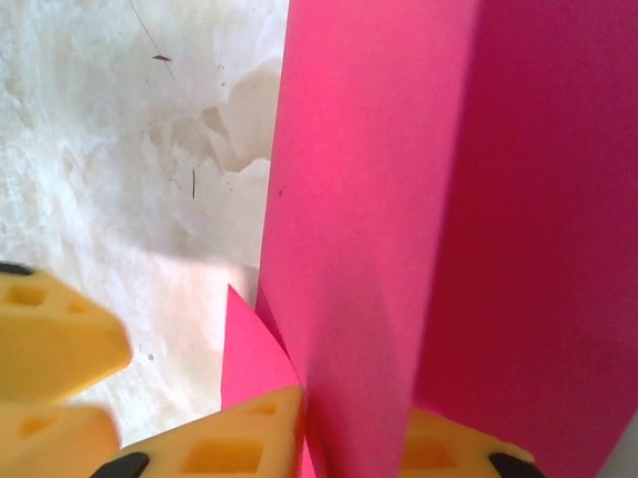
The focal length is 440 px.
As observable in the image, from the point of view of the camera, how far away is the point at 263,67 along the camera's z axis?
116 mm

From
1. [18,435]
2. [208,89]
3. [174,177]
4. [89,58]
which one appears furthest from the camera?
[89,58]

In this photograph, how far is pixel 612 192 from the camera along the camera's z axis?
0.210 feet

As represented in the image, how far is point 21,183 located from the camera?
0.925 feet

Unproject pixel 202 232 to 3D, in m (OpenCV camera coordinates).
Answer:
(-0.040, -0.002, 0.149)

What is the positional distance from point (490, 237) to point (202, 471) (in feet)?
0.19

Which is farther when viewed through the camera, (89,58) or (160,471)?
(89,58)

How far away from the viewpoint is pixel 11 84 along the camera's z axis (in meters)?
0.26

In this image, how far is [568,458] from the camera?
0.08m

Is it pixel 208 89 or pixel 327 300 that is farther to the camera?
pixel 208 89

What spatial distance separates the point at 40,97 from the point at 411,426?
0.824 ft

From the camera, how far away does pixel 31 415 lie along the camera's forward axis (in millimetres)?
84

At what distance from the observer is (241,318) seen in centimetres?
13.9

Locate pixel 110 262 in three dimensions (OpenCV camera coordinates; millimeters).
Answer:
(-99, 11, 207)

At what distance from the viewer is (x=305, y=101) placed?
0.320 feet

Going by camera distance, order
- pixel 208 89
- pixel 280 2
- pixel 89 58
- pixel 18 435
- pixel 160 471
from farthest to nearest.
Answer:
pixel 89 58 → pixel 208 89 → pixel 280 2 → pixel 18 435 → pixel 160 471

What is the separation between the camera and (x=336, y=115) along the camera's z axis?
0.275 ft

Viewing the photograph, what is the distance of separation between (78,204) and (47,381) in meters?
0.13

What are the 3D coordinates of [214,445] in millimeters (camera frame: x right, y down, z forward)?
(-17, 33, 69)

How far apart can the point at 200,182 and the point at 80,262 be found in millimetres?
130

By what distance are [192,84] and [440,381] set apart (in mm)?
114

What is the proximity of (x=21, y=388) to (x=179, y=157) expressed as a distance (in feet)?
0.27

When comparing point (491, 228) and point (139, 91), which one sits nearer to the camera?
point (491, 228)
